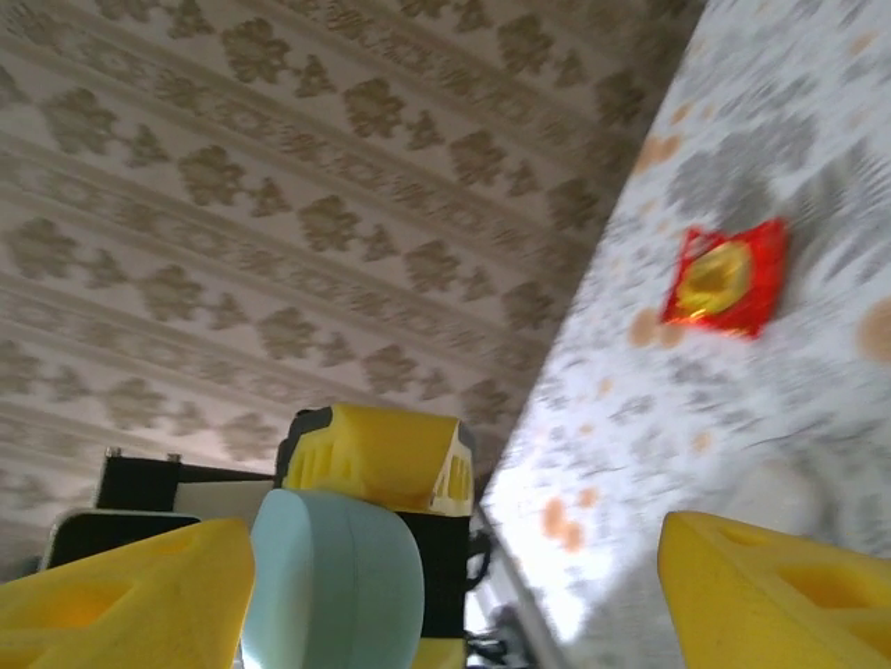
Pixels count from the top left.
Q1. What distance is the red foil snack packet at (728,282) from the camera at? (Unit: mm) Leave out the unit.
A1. 398

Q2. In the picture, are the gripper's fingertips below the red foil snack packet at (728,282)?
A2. yes

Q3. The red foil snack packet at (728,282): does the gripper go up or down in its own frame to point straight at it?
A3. down

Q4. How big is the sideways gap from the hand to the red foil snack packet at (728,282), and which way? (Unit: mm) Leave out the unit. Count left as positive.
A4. -207

